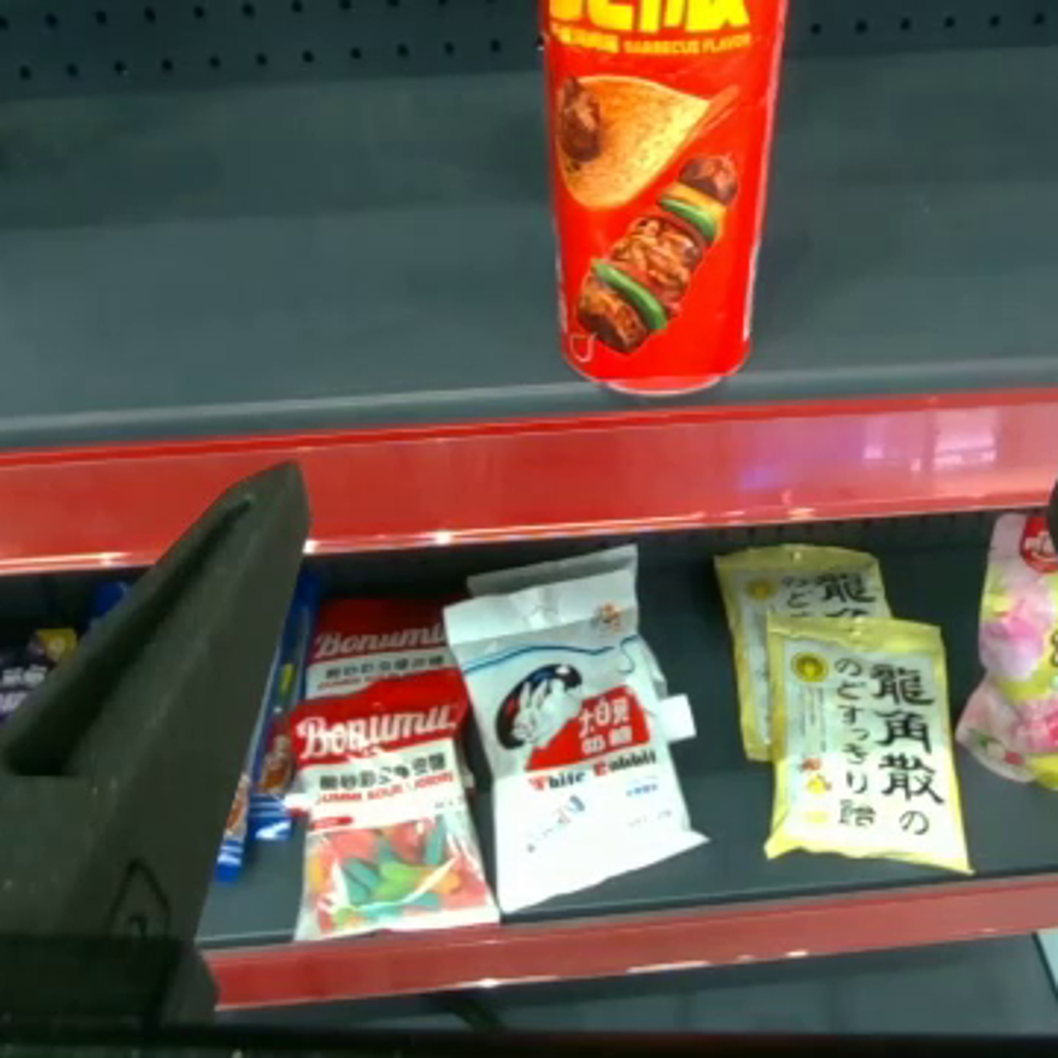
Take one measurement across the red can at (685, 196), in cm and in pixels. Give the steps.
Real size ~ 6.0 cm
Endpoints: (553, 196), (765, 196)
Size in pixels = 765 - 553 = 212 px
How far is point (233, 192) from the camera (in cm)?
44.0
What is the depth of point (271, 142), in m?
0.476
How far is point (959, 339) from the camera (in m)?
0.339
